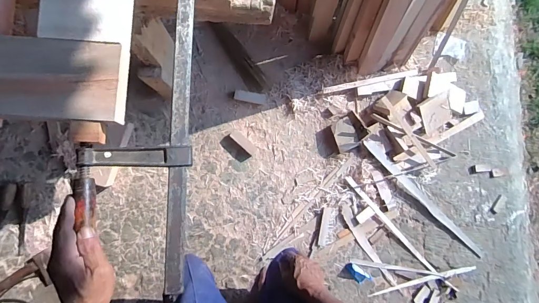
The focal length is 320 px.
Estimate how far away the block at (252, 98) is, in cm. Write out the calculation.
Opposite edges: (233, 94), (266, 100)
Actual span ≈ 13.0 cm
Apparent span = √((266 - 233)² + (100 - 94)²) = 34 px
Depth = focal length × actual span / apparent span = 320 × 13.0 / 34 = 122.4 cm
